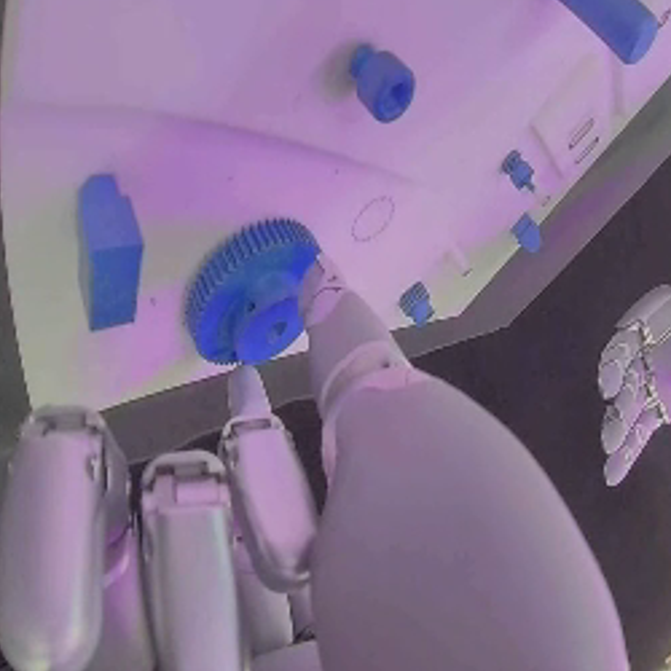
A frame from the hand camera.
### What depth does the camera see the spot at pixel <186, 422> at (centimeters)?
21.3 centimeters

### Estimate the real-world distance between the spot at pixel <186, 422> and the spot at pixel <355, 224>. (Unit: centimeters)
13.8 centimeters

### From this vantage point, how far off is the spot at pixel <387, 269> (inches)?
9.1 inches

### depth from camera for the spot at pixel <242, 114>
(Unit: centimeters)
9.6 centimeters

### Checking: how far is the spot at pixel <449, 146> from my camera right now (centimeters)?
16.7 centimeters

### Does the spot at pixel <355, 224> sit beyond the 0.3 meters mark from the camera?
no

